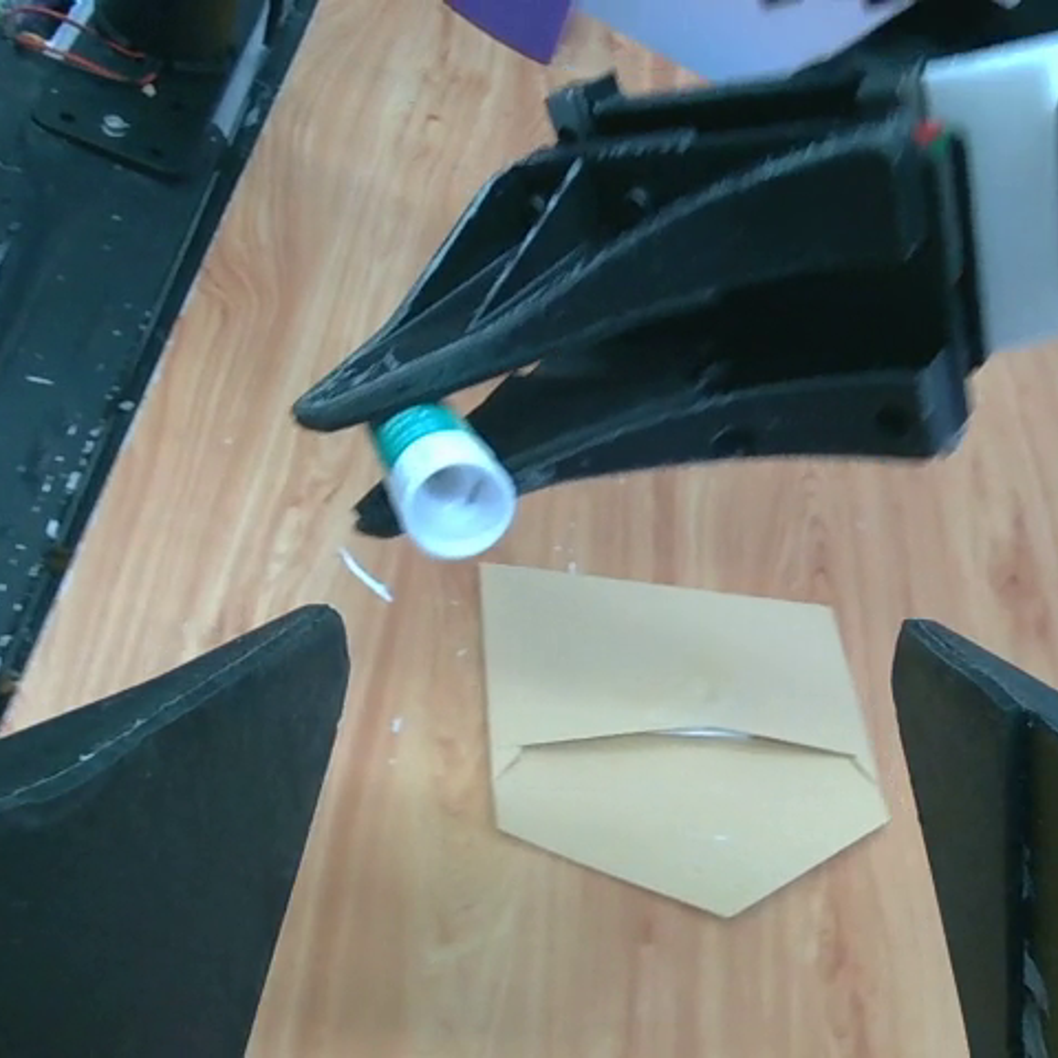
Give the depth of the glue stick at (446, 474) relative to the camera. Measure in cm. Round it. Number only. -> 16
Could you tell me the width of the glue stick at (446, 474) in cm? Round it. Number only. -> 2
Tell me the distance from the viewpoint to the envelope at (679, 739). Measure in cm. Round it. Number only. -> 46
